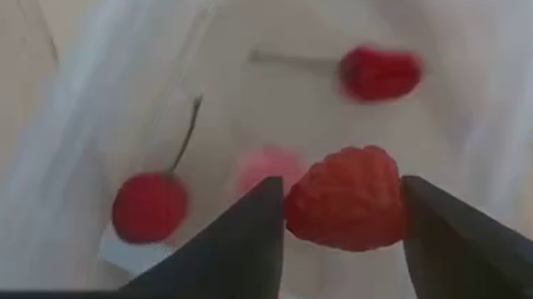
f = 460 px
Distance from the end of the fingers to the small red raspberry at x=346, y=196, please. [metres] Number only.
0.015
